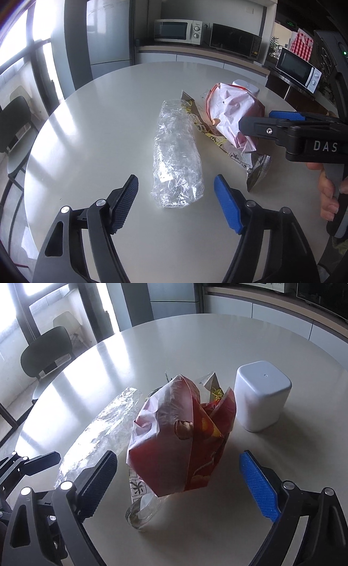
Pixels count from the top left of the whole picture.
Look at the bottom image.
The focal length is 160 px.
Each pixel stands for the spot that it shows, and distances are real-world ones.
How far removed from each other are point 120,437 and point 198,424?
103mm

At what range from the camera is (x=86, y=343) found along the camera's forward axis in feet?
6.501

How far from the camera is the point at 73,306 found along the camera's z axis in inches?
53.96

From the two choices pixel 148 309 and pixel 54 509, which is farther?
pixel 148 309

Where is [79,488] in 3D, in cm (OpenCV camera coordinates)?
(-5.2, 3.7, 7.6)

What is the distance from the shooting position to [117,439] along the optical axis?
0.178 metres

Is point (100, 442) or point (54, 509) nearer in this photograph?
point (54, 509)

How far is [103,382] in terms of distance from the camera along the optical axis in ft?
0.959

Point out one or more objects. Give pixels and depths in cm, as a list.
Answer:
- red crinkled snack bag (181,437): 11.3 cm

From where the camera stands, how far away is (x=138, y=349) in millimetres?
352

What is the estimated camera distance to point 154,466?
12.1 cm

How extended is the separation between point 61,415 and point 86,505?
0.249 metres

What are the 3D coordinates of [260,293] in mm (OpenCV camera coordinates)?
(509, -756, 634)

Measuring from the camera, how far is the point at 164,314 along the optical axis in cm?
116.7

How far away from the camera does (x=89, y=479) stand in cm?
8.4

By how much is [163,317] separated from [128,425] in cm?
137.1

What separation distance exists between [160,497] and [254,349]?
12.84 inches

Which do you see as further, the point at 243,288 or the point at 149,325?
the point at 243,288
